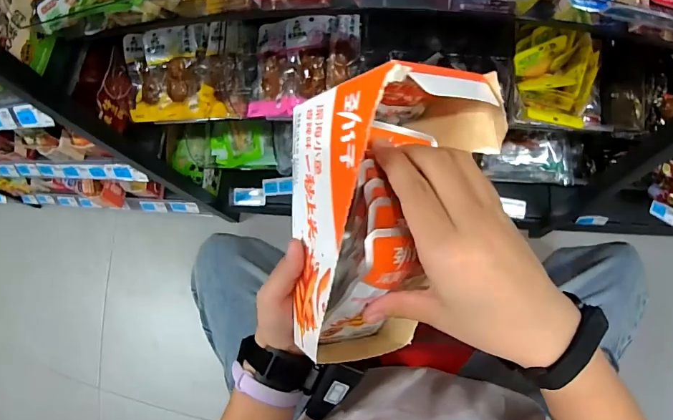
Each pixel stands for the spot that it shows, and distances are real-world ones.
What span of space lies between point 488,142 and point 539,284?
0.303ft

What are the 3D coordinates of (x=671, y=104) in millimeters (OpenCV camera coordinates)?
(533, -171, 538)

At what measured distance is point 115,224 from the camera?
3.778 feet

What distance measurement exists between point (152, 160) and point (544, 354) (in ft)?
2.38

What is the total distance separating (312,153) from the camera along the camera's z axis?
289 millimetres

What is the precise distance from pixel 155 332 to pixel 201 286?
2.992ft

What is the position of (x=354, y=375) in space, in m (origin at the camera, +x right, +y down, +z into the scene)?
(0.014, 0.139, 0.350)

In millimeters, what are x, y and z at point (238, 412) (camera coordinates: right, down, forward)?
(-86, 171, 339)

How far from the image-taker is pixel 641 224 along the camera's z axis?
90.3 cm

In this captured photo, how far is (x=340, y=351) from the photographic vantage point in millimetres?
318

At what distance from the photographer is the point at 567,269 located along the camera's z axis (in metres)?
0.61

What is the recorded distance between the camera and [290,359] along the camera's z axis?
1.134ft

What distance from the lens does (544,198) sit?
933 mm

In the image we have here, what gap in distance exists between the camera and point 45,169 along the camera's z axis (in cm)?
79.4

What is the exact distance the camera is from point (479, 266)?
218 mm
